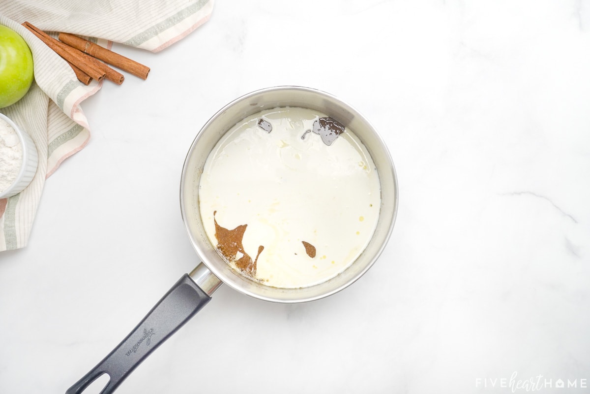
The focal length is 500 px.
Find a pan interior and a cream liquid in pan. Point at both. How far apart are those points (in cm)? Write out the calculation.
Pan interior: at (250, 110), depth ≈ 39.8 cm
Cream liquid in pan: at (289, 198), depth ≈ 39.7 cm
Offset across the image ≈ 7.6 cm
Depth offset = 39.8 - 39.7 = 0.1 cm
Total distance = sqrt(offset across the image^2 + depth offset^2) = sqrt(7.6^2 + 0.1^2) = 7.6 cm
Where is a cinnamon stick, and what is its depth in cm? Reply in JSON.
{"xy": [105, 55], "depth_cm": 42.1}
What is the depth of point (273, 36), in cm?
42.8
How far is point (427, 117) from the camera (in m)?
0.43
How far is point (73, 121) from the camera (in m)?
0.42
